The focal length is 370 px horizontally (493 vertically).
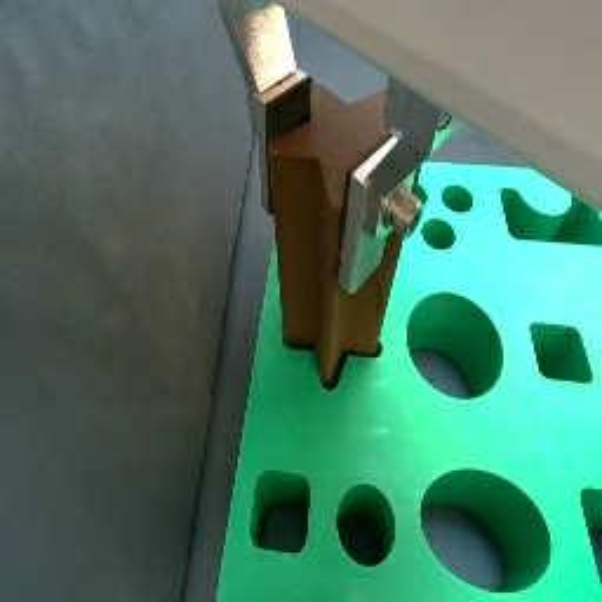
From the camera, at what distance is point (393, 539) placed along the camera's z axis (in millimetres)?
169

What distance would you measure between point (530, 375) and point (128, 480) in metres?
0.222

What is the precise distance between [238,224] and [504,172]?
21.3cm

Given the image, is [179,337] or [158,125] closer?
[179,337]

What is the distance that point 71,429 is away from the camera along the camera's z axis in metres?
0.185

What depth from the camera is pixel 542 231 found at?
25.7 centimetres

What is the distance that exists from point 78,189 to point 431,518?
0.253 m

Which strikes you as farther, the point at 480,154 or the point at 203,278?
the point at 480,154

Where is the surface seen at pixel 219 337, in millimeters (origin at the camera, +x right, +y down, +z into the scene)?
(-55, 19, 274)

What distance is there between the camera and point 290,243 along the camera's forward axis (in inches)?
6.25

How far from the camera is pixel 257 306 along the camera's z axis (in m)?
0.287

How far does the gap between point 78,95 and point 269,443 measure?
0.209 m

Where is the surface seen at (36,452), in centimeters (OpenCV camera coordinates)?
(-12.1, 5.3, 17.1)

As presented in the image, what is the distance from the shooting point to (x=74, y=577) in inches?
6.65

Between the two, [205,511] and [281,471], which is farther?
[205,511]

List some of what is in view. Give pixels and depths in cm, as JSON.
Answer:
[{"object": "green board", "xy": [469, 412], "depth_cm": 19.0}]

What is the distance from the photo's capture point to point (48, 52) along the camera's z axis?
0.760ft

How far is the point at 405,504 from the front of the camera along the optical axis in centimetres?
17.3
